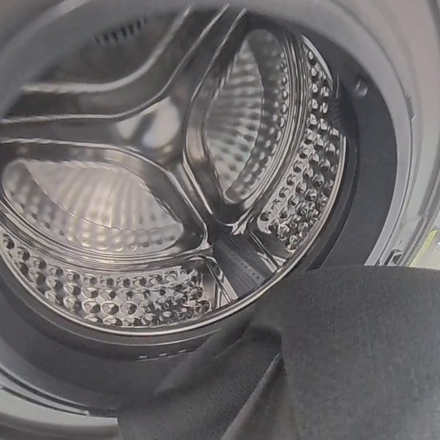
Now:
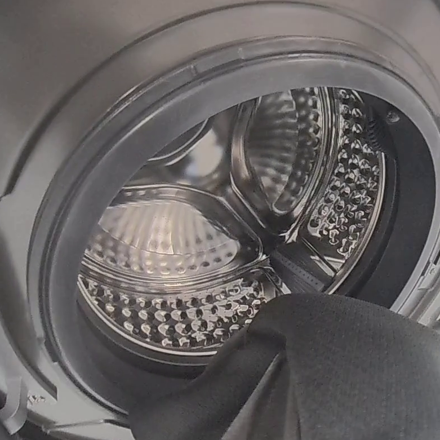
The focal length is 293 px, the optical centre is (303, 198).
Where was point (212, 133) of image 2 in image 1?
[170, 101]
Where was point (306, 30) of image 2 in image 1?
out of view
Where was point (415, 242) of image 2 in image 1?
[365, 241]
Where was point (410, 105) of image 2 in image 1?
[381, 72]
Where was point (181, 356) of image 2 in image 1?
[101, 332]
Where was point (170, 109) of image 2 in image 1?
out of view
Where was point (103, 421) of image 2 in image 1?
out of view
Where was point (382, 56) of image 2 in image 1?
[359, 10]
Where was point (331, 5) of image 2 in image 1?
out of view
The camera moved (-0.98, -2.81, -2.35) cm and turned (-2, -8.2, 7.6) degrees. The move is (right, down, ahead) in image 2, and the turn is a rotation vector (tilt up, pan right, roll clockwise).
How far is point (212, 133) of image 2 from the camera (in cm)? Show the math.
Same point in image 1: (170, 101)
Lens distortion: too large to triangulate
Estimated depth ~ 41.3 cm
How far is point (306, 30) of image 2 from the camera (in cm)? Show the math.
Same point in image 1: out of view, so can't triangulate
Estimated depth ~ 12.3 cm
